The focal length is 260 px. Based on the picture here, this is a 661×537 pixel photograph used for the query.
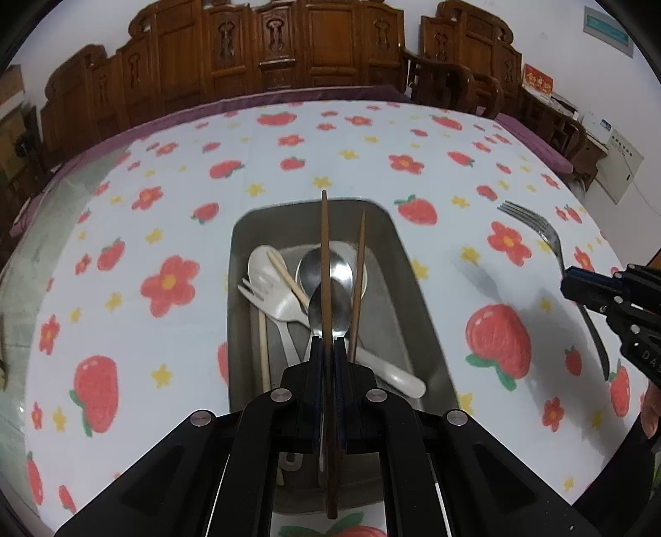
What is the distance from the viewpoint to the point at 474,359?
0.18 metres

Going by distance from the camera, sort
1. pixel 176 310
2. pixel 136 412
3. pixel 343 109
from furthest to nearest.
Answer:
pixel 343 109
pixel 176 310
pixel 136 412

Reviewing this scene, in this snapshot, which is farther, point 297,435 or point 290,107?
point 290,107

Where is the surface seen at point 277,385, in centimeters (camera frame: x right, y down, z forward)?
(-3.8, 8.4, 16.9)

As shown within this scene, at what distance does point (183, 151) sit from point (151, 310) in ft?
1.08

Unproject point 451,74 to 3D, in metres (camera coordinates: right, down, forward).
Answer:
(0.410, -0.667, 0.626)

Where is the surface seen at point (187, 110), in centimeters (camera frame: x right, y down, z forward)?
(-64.2, -72.5, 87.5)

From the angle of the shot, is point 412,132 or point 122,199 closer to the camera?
point 122,199

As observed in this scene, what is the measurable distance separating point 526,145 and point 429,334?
1.07m

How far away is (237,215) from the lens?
0.905 ft

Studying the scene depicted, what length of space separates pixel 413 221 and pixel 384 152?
0.514 feet

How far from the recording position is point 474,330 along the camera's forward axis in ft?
0.66

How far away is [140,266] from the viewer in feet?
0.76

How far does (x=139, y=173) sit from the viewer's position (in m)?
0.35

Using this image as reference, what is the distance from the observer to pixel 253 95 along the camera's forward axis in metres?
0.90

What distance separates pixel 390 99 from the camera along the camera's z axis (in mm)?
887

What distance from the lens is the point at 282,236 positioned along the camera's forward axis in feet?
0.72

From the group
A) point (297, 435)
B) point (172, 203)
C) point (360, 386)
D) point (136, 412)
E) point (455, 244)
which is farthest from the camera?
point (172, 203)

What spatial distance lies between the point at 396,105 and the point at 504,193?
366mm

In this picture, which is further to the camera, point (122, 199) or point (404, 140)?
point (404, 140)

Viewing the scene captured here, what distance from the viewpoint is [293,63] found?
0.88 m

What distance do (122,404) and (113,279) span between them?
14.7 centimetres

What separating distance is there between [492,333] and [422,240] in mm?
120
